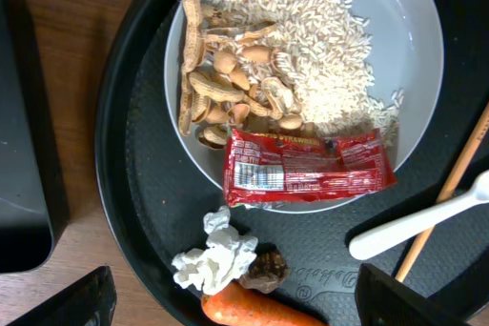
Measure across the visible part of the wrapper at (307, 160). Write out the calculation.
True size ≈ 4.4 cm
Endpoints: (307, 138), (309, 201)
Size in the image = √((309 − 307)² + (201 − 138)²) = 63 px
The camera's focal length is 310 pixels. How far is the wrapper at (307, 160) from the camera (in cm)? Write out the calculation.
Distance = focal length × true size ÷ size in the image = 310 × 4.4 ÷ 63 = 21.7 cm
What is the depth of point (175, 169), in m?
0.233
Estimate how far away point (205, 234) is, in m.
0.246
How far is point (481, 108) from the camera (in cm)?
23.8
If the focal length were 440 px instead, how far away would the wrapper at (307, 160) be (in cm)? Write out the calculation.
Distance = focal length × true size ÷ size in the image = 440 × 4.4 ÷ 63 = 30.7 cm
